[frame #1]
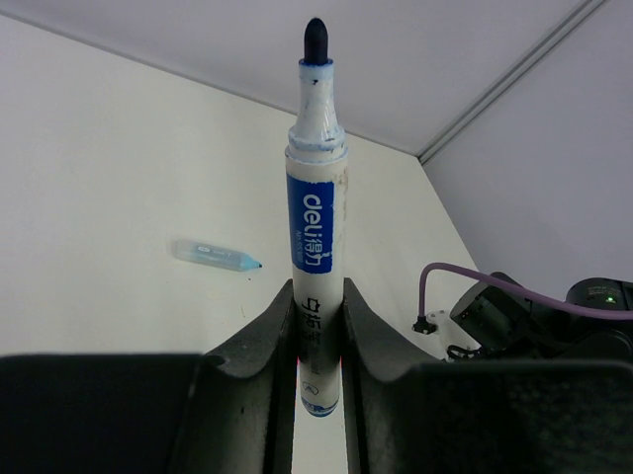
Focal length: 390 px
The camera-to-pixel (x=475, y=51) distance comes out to 78 centimeters.
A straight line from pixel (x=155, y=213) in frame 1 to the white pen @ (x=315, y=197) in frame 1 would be 39 centimeters long.
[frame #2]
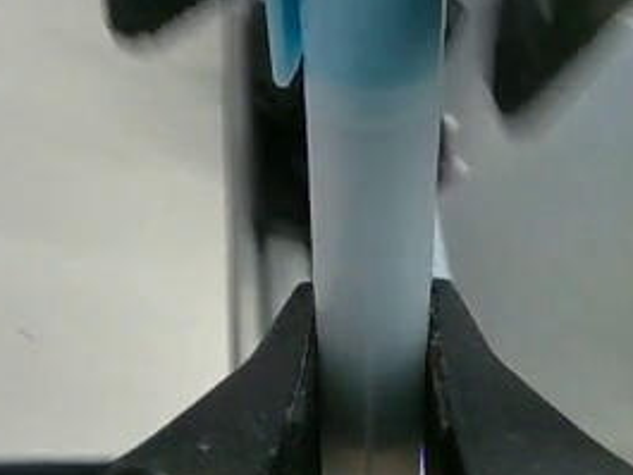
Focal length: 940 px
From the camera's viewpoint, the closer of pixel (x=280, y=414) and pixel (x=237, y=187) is pixel (x=280, y=414).
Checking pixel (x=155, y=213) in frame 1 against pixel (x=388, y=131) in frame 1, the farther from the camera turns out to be pixel (x=388, y=131) in frame 1.
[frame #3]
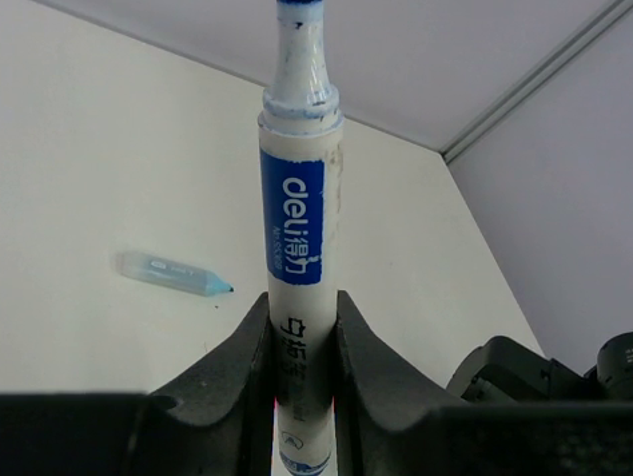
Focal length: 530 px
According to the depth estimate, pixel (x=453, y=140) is 104 centimeters from the camera.
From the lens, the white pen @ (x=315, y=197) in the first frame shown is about 9 centimeters away.
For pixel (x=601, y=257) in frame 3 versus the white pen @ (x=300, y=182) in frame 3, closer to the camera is the white pen @ (x=300, y=182) in frame 3.
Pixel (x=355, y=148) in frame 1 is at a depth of 82 centimeters.
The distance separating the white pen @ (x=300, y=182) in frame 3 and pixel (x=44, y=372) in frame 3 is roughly 33 centimeters.
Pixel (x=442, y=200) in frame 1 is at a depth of 99 centimeters.
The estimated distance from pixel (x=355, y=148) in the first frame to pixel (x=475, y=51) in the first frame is 31 centimeters.
